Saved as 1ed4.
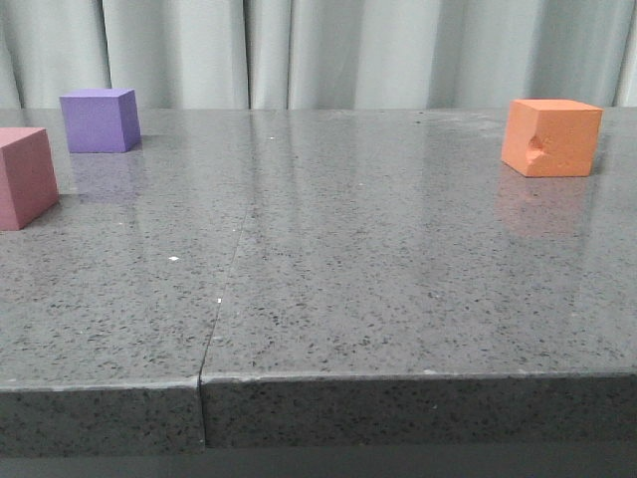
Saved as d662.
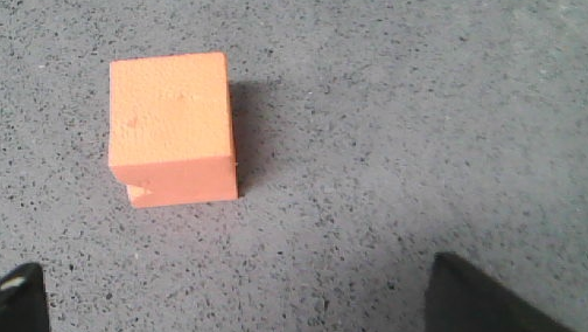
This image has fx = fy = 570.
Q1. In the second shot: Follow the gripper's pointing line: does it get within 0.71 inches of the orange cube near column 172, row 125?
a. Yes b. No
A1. b.

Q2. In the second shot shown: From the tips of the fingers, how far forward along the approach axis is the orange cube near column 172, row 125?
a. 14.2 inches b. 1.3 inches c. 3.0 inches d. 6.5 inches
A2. d.

